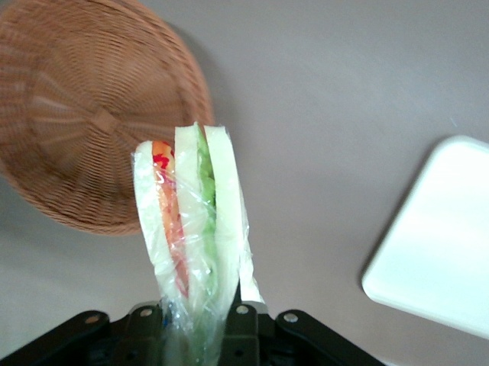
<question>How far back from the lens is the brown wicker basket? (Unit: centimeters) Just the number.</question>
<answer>37.5</answer>
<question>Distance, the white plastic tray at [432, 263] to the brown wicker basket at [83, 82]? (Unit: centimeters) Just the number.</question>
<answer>55.1</answer>
